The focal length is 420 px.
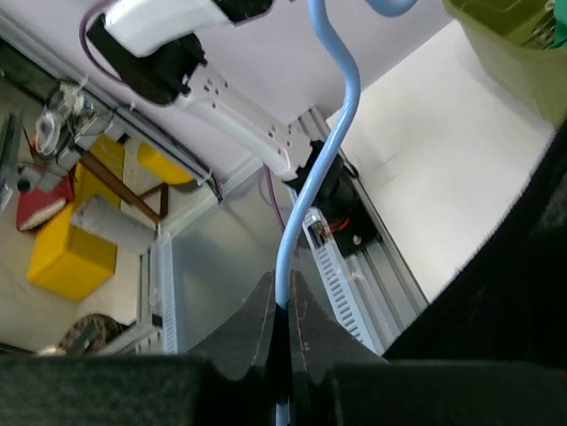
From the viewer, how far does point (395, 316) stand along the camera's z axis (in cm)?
56.6

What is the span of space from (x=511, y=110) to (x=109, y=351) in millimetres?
925

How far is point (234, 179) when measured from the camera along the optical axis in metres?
0.975

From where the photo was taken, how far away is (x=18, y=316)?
2564mm

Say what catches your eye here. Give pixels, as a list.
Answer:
- blue hanger (325, 160)

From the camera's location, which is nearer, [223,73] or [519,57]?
[519,57]

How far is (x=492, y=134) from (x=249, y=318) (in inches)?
24.83

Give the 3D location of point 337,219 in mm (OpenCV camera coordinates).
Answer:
(90, 12, 697)

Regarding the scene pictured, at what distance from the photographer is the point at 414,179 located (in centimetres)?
66.6

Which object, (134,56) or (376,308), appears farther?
(376,308)

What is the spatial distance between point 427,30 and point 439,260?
537 millimetres

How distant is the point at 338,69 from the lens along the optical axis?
34.85 inches

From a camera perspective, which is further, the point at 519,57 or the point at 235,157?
the point at 235,157

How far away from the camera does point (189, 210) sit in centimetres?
104.4

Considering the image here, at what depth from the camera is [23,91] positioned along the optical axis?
355.1 cm

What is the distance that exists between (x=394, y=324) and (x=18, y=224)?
3.073 metres

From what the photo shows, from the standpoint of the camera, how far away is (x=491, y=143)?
0.613m

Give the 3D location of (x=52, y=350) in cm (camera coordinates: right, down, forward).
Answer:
(-71.0, 42.3, 126.6)
